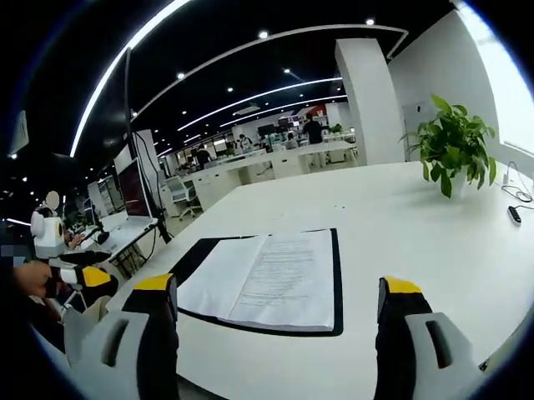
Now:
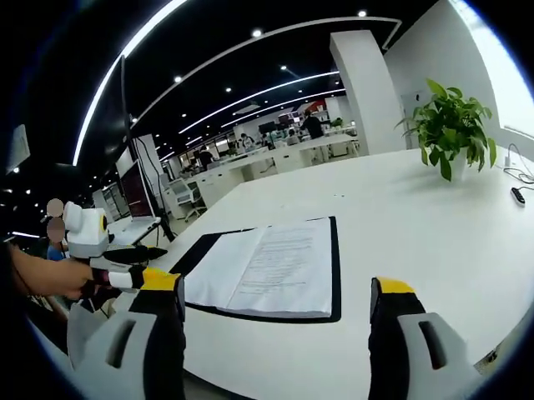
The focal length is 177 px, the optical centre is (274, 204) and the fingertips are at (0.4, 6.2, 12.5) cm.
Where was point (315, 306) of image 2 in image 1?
[318, 320]
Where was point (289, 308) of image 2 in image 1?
[292, 322]
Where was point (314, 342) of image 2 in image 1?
[316, 354]
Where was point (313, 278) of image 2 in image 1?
[315, 292]
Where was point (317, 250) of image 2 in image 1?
[319, 263]
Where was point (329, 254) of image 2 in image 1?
[330, 268]
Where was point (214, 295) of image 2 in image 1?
[215, 305]
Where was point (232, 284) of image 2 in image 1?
[233, 294]
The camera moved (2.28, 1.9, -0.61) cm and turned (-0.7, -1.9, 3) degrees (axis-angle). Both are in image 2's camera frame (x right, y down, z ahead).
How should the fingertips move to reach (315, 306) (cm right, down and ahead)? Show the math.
In image 1: (318, 320)
Lens distortion: too large to triangulate
Estimated depth ≈ 23.1 cm
Right of the camera ≈ 6.3 cm
Down from the camera ≈ 15.5 cm
Offset = (right, down, depth) − fingertips = (6.3, 15.5, 23.1) − (0.4, 6.2, 12.5) = (5.9, 9.3, 10.6) cm
Between the fingers? no
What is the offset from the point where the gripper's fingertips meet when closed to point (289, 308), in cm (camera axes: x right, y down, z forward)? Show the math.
In image 1: (292, 322)
Lens distortion: too large to triangulate
Estimated depth ≈ 24.1 cm
Right of the camera ≈ 2.4 cm
Down from the camera ≈ 16.3 cm
Offset = (right, down, depth) − fingertips = (2.4, 16.3, 24.1) − (0.4, 6.2, 12.5) = (2.0, 10.1, 11.6) cm
Between the fingers? no
